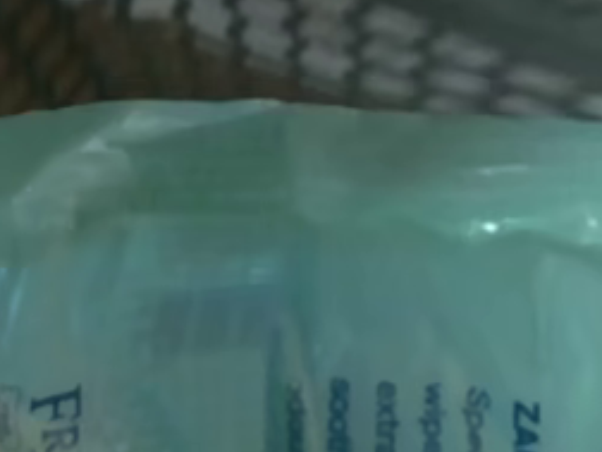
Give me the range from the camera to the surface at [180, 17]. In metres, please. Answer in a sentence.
The estimated depth of the surface at [180, 17] from the camera is 0.436 m.

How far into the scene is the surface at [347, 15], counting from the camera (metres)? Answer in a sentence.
The distance between the lens and the surface at [347, 15] is 0.374 m.

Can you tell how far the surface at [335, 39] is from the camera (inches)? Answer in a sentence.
The camera is separated from the surface at [335, 39] by 15.5 in.

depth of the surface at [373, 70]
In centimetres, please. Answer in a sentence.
From the lens, the surface at [373, 70] is about 40.0 cm away.

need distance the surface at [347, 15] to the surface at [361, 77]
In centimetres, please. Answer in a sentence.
Going straight from the surface at [347, 15] to the surface at [361, 77] covers 4.3 cm.

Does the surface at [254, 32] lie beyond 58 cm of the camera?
no

